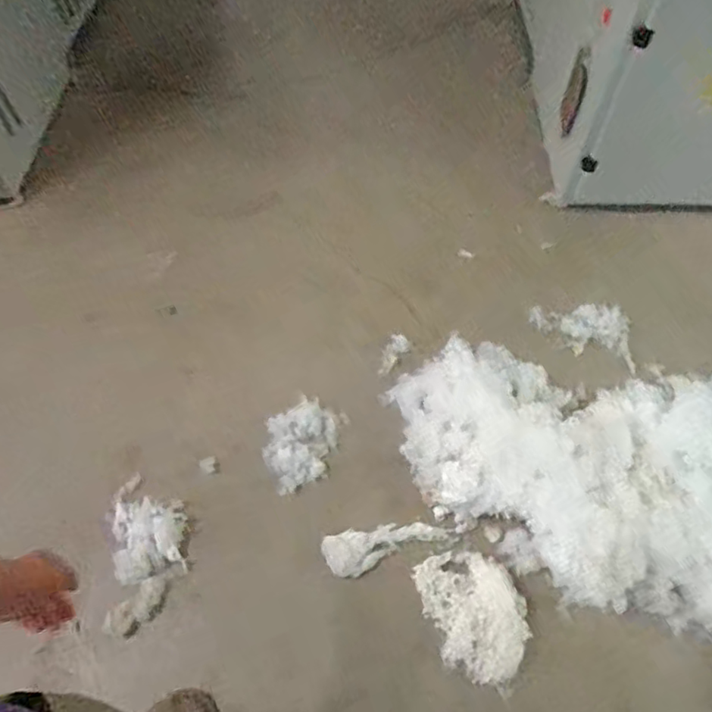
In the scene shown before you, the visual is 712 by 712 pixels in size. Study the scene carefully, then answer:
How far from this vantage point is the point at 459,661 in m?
1.243

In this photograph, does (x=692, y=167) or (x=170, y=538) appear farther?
(x=692, y=167)

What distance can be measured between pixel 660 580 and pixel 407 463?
2.031 feet

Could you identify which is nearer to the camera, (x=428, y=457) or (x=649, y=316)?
(x=428, y=457)

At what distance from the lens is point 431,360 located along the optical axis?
5.175ft

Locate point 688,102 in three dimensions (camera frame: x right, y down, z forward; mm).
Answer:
(978, -744, 1728)

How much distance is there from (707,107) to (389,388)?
4.125 feet

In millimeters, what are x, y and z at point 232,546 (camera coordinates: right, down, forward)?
(-297, 457, 1410)

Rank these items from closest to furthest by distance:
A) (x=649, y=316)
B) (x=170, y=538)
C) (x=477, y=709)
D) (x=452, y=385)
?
(x=477, y=709) < (x=170, y=538) < (x=452, y=385) < (x=649, y=316)

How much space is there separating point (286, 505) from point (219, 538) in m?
0.176

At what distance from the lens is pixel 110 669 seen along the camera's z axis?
1269 mm

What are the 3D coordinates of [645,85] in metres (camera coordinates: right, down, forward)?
(0.836, -0.780, 1.698)

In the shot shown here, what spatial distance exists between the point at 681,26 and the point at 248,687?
6.314 ft

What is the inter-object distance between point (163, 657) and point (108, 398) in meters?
0.783

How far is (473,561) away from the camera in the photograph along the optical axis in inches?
52.51

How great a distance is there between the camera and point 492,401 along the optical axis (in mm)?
1442

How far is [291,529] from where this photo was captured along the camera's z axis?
1.429m

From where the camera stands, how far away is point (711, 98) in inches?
67.26

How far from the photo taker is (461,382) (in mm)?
1538

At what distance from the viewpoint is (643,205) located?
2.035 meters

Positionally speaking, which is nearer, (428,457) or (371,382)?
(428,457)

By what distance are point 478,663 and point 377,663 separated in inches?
8.43

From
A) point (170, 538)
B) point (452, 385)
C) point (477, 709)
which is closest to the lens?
point (477, 709)
